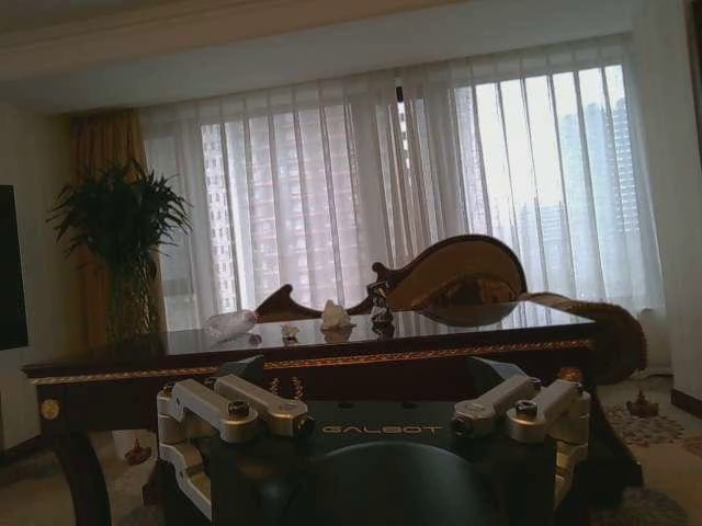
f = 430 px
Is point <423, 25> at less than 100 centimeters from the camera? nope
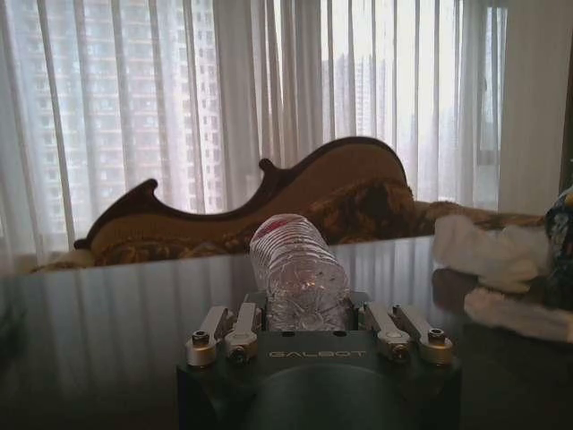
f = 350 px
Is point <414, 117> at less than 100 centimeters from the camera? nope
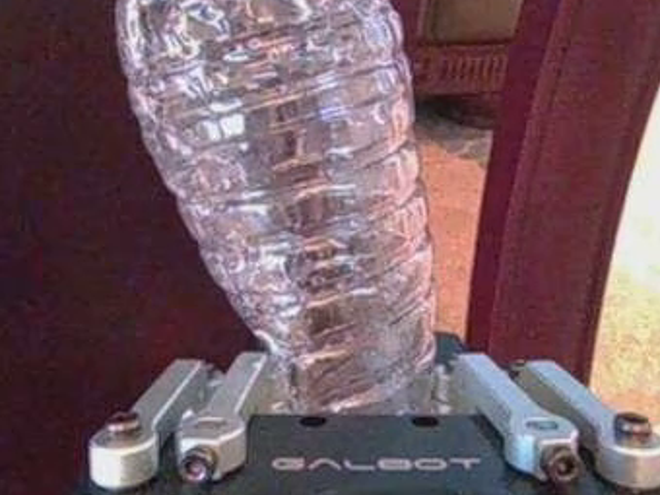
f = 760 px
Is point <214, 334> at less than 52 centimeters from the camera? nope
